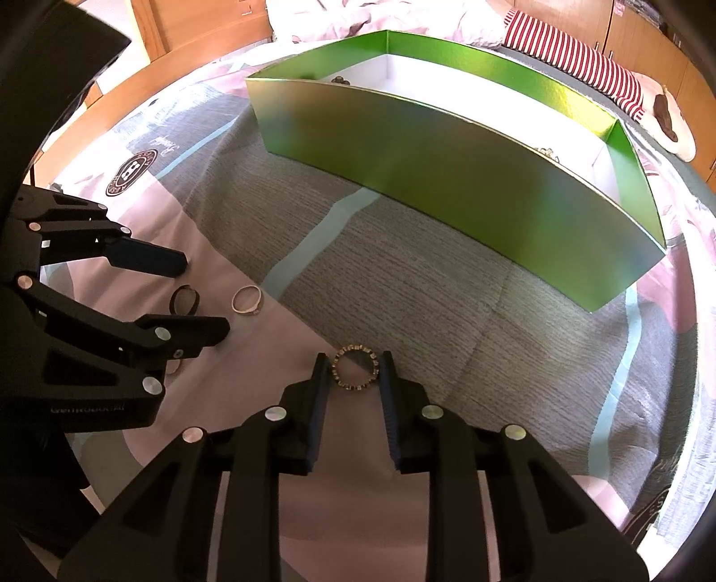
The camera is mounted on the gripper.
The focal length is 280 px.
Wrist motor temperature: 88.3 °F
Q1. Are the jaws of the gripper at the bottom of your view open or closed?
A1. They are partly open, with a small ring between the tips.

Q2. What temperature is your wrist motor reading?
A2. My wrist motor is reading 88.3 °F.

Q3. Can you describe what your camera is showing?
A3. Black gripper jaws are positioned around a small ring on a pink and grey patterned fabric, with other rings nearby, a second black gripper on the left and an open green box behind.

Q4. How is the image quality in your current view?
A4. Bright and mostly clear, with wide-angle distortion.

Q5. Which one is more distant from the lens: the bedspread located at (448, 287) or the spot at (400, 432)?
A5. The bedspread located at (448, 287)

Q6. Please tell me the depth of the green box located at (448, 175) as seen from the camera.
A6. 127 millimetres

